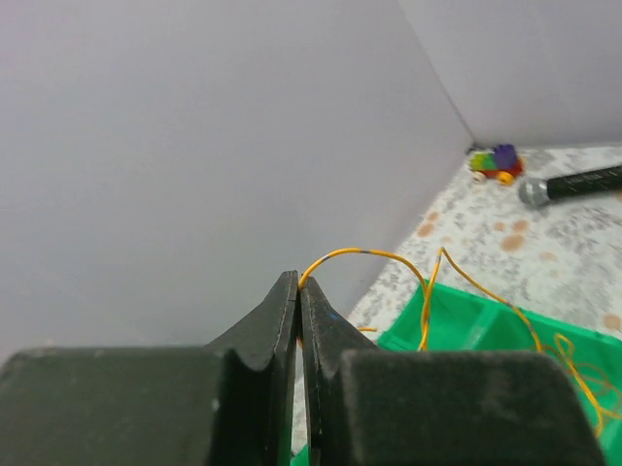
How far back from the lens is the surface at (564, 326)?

Approximately 445 millimetres.

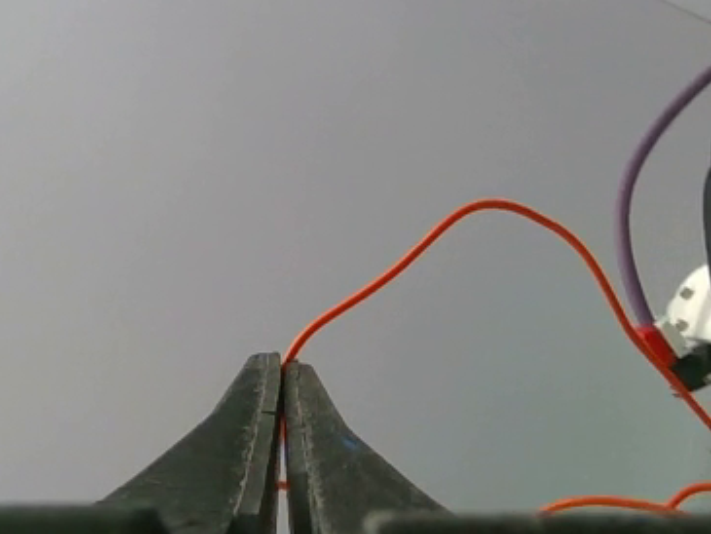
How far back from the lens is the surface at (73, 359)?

Approximately 678 millimetres.

